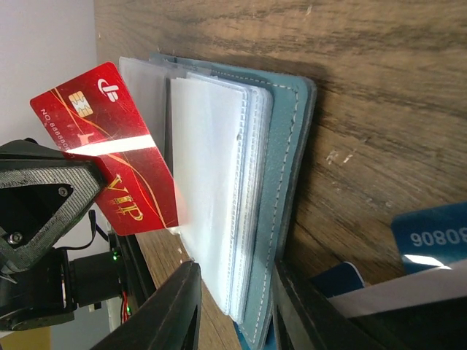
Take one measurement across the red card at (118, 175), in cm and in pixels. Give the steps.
Real size ≈ 8.4 cm
Endpoints: (70, 80), (147, 231)
Size in the image = √((147 − 70)² + (231 − 80)²) = 169 px
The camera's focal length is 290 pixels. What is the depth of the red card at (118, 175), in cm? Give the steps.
Depth = focal length × real size ÷ size in the image = 290 × 8.4 ÷ 169 = 14.4 cm
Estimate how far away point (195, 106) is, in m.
0.115
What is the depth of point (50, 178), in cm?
14.4
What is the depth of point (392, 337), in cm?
6.5
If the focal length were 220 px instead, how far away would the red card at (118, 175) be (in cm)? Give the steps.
Depth = focal length × real size ÷ size in the image = 220 × 8.4 ÷ 169 = 10.9 cm
